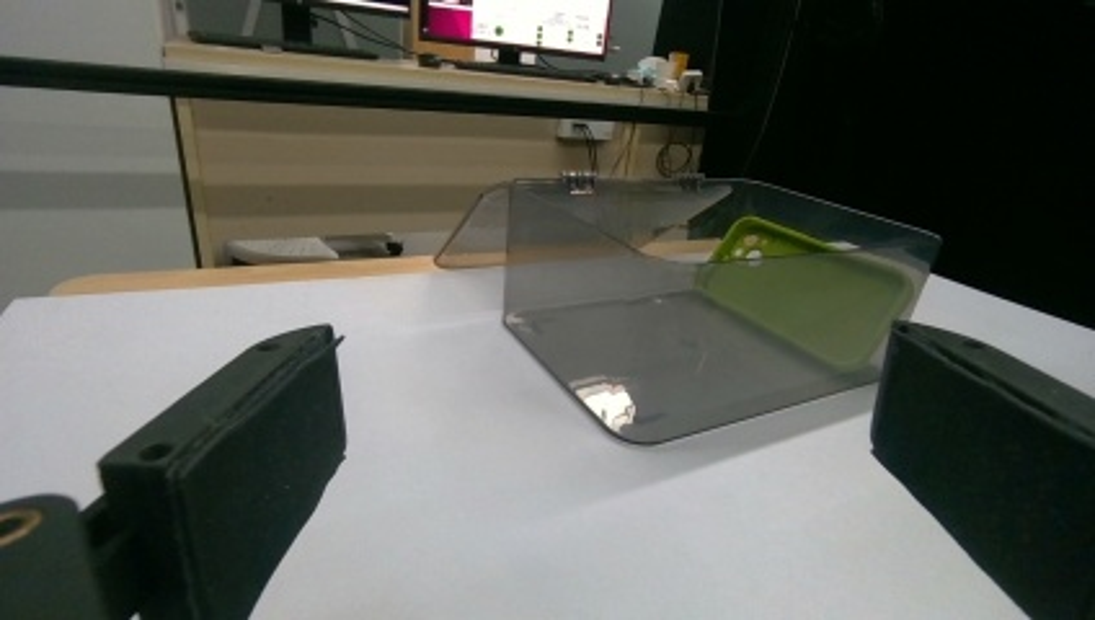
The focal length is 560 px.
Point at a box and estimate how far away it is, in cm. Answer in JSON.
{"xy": [708, 293], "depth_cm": 25.1}
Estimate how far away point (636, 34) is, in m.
2.41
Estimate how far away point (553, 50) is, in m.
1.78
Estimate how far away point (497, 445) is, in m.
0.27
